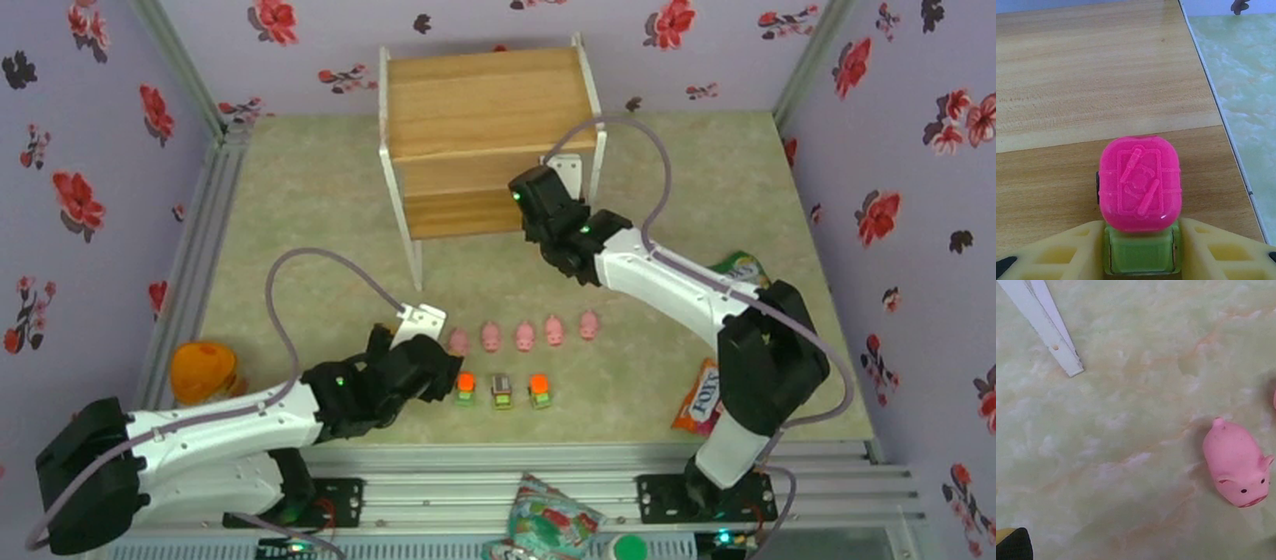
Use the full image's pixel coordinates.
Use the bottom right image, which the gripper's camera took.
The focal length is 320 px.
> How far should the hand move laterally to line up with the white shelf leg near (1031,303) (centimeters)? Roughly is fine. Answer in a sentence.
Centering the tool tip on the white shelf leg near (1031,303) calls for a sideways translation of 7 centimeters left.
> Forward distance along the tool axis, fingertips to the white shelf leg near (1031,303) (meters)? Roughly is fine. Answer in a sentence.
Looking down the gripper's axis, the fingertips are behind the white shelf leg near (1031,303) by 0.11 meters.
